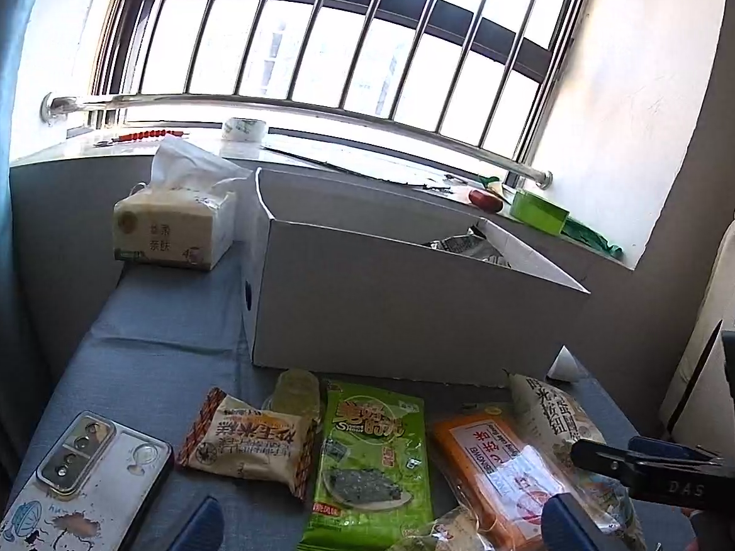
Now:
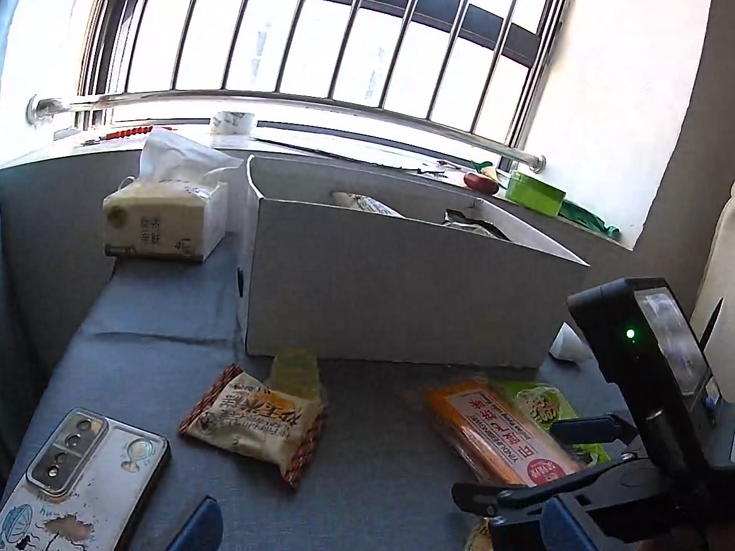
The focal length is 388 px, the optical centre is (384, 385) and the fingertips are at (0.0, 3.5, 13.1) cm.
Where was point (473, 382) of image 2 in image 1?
[482, 416]
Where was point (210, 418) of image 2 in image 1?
[209, 448]
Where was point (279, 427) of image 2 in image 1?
[279, 447]
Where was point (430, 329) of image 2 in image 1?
[431, 349]
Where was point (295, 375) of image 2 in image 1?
[296, 396]
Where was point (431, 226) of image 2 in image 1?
[435, 252]
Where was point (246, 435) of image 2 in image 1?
[250, 460]
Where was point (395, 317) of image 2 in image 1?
[397, 338]
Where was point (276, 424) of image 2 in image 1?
[276, 444]
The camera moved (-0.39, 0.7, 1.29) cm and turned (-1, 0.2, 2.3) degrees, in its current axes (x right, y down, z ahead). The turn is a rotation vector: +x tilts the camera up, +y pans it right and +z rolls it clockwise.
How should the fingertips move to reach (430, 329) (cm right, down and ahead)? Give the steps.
In image 1: (431, 349)
Lens distortion: small
With the camera's turn undone = (431, 349) rotated by (1, -0.2, -2.3) degrees = (428, 340)
Parallax in y = 340 − 329 = 11 px
Pixels from centre = 340 − 385 = -45 px
Depth = (focal length × move down − pixels from centre × move ahead) ÷ parallax = (388 × 0.7 − (-45) × 1.29) ÷ 11 = (271.6 − (-58.05)) ÷ 11 = 329.65 ÷ 11 = 30.0 cm
Right of the camera = (x − centre x) × depth ÷ focal length = (430 − 384) × 30.0 ÷ 388 = 3.6 cm
Down from the camera = (y − centre y) × depth ÷ focal length = (329 − 385) × 30.0 ÷ 388 = -4.3 cm
Offset = (right, down, depth) − fingertips = (3.6, -4.3, 30.0) − (0.0, 3.5, 13.1) = (3.6, -7.8, 16.9) cm
Between the fingers? no
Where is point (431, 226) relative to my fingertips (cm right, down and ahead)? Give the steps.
In image 1: (435, 252)
Lens distortion: too large to triangulate
Depth by eye ≈ 24.8 cm
Right of the camera ≈ 3.2 cm
Down from the camera ≈ -10.8 cm
Offset = (right, down, depth) − fingertips = (3.2, -10.8, 24.8) − (0.0, 3.5, 13.1) = (3.2, -14.3, 11.7) cm
Between the fingers? no
